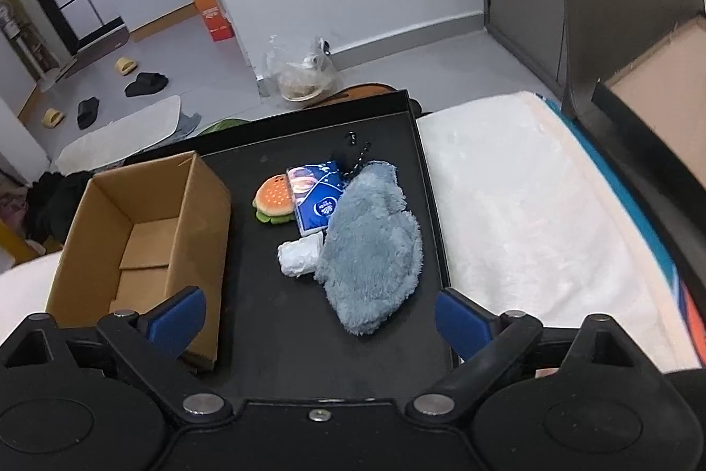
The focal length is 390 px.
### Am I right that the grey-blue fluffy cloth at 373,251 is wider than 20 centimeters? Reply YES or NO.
NO

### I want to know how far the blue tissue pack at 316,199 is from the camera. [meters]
Estimated at 0.385 meters.

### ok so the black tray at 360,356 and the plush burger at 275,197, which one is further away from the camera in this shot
I think the plush burger.

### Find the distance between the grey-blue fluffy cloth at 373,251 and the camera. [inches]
Around 12.1 inches.

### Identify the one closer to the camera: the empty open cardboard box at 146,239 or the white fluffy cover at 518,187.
Going with the white fluffy cover.

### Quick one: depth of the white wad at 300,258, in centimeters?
Around 35.1 centimeters.

